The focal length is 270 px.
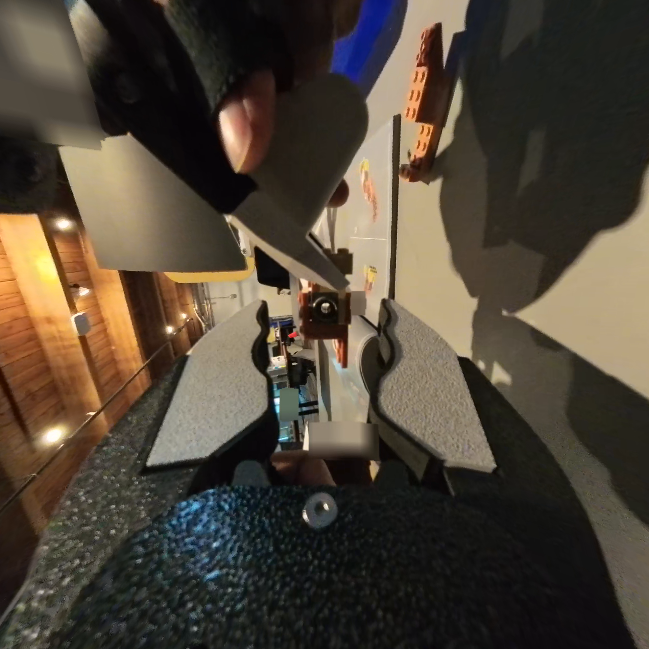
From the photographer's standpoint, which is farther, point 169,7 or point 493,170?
point 493,170

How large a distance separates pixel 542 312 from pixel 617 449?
55mm

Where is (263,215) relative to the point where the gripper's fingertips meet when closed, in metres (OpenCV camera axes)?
(-0.020, -0.027, -0.049)

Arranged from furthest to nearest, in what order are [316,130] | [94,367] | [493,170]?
[94,367], [493,170], [316,130]

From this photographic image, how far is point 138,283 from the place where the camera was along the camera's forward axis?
499.2 centimetres

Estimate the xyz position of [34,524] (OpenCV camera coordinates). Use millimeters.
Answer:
(-2489, 1722, 2341)

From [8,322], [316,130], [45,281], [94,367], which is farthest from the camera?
[94,367]

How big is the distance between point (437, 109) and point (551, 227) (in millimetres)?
104

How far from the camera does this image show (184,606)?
39mm

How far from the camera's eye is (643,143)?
0.270 feet

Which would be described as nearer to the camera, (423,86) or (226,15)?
(226,15)

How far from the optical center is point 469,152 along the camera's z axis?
0.149 m

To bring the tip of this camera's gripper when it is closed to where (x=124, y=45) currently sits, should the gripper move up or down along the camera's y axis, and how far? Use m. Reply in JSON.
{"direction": "up", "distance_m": 0.059}

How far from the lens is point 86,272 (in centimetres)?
392.8

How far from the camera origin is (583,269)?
0.102 m

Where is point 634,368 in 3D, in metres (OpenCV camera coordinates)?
(0.103, 0.015, 0.090)

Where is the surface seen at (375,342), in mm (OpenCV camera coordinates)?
(51, 18, 276)

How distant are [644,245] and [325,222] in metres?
0.406

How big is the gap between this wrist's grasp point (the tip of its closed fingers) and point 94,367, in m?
4.279

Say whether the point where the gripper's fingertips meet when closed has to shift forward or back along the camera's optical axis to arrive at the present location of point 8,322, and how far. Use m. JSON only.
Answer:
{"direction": "forward", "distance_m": 2.556}

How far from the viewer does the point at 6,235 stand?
8.868ft

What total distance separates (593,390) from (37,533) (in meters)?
3.885

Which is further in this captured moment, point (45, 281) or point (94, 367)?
point (94, 367)

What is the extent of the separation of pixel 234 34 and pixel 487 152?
12.7cm

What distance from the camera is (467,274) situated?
0.161m

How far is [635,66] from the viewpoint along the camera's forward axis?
0.269ft
